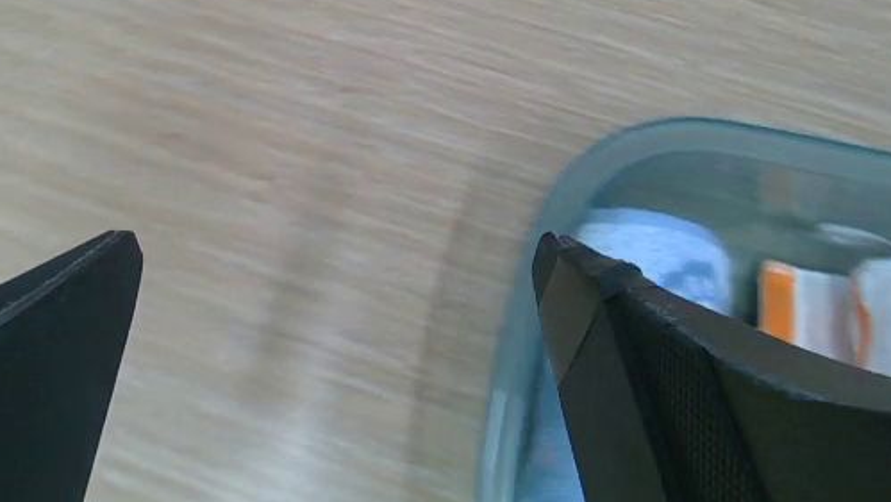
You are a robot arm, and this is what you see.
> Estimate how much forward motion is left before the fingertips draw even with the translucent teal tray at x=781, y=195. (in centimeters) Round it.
The forward offset of the translucent teal tray at x=781, y=195 from the gripper's fingertips along the gripper's axis is 13 centimeters.
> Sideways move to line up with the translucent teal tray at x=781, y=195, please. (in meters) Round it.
The sideways correction needed to align the end effector with the translucent teal tray at x=781, y=195 is 0.22 meters to the right.
